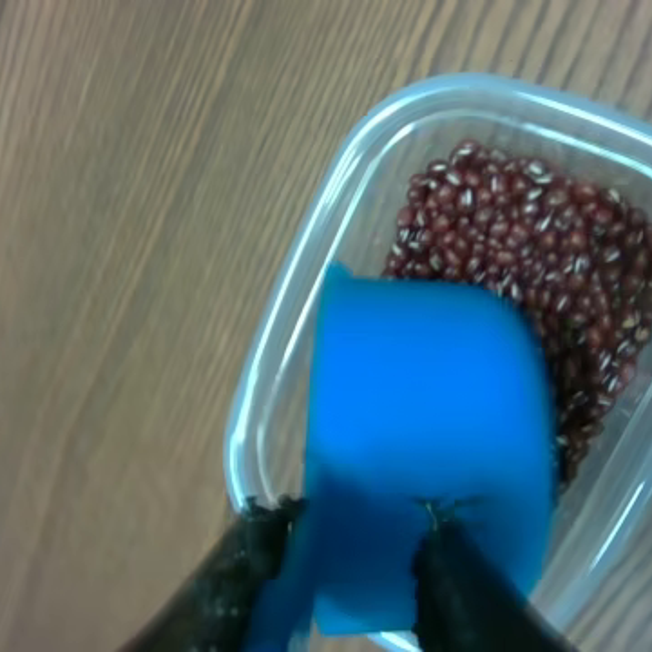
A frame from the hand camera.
(1) Between the bowl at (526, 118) and the blue scoop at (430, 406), which lies closer to the gripper fingers?
Solution: blue scoop
